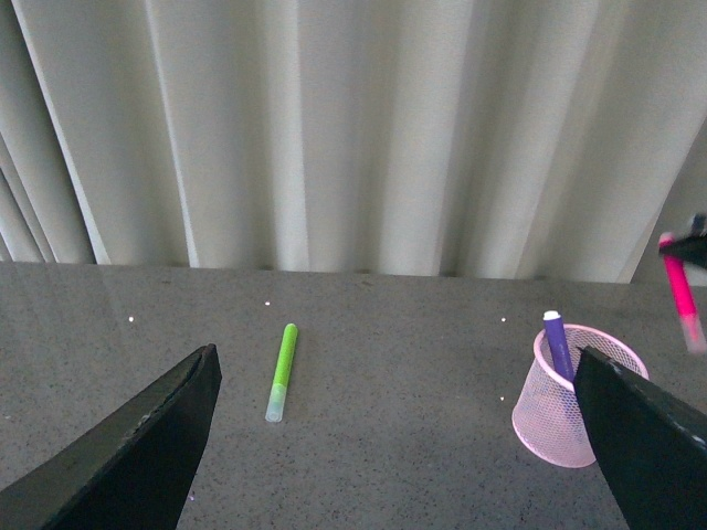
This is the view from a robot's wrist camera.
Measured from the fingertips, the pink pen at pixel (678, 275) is 370 millimetres away.
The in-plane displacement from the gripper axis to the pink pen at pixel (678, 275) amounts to 262 millimetres to the right and 115 millimetres down.
